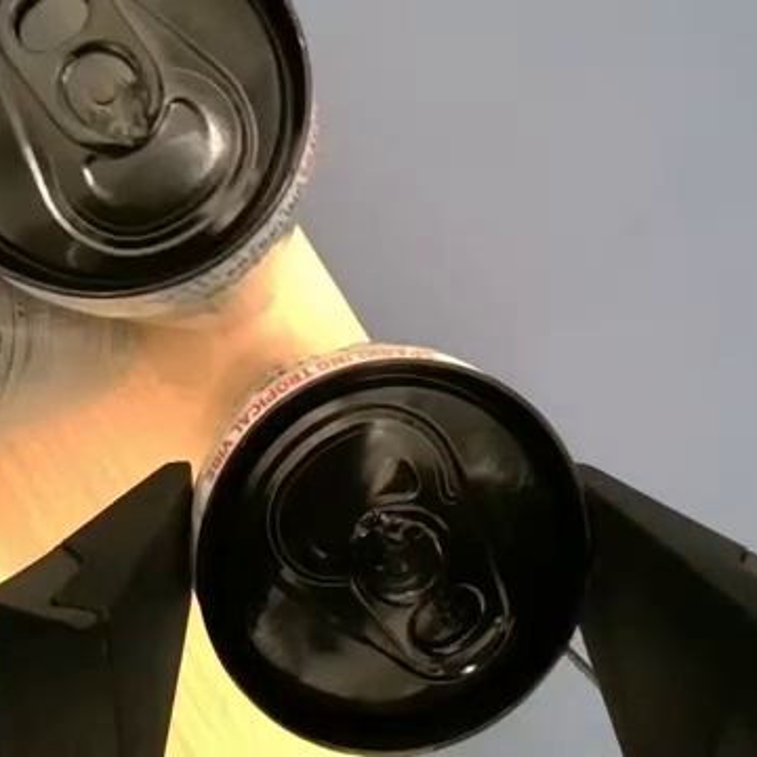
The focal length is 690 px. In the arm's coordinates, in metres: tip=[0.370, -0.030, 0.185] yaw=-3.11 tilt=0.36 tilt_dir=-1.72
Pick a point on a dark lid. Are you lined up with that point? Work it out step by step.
Dark lid: at (390, 535)
Going straight down, the gripper lands at: (391, 498)
Offset right in the image ~ -0.002 m
Offset up in the image ~ -0.003 m
Image right, in the arm's axes = (cos(yaw), sin(yaw)) = (cos(-3.11), sin(-3.11)) = (-1.000, -0.032)
Image up, in the arm's axes = (-sin(yaw), cos(yaw)) = (0.032, -1.000)
Move = offset right * image right + offset up * image up = -0.002 * (-1.000, -0.032) + (-0.003) * (0.032, -1.000) = (0.002, 0.003) m
New position = tip + move = (0.370, -0.030) + (0.002, 0.003) = (0.372, -0.027) m
Distance to move = sqrt(0.002**2 + 0.003**2) = 0.004 m
Lined up (within 0.02 m)? 0.004 < 0.02, so yes
